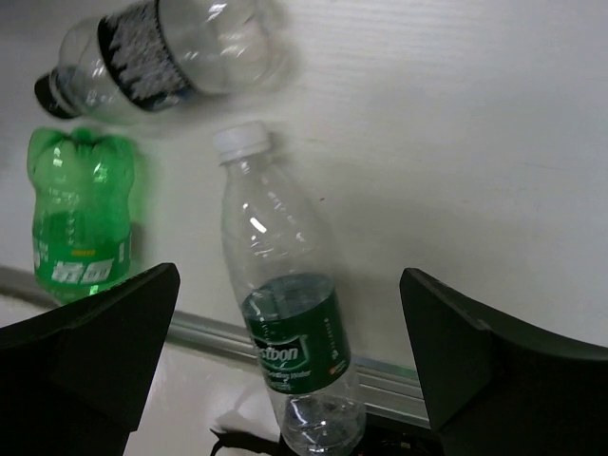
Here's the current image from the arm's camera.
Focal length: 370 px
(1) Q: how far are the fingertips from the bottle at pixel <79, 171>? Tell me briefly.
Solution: Right now, the bottle at pixel <79, 171> is 17.3 centimeters from the gripper tips.
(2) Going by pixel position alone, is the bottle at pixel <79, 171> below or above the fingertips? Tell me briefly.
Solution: In the photo, the bottle at pixel <79, 171> is above the fingertips.
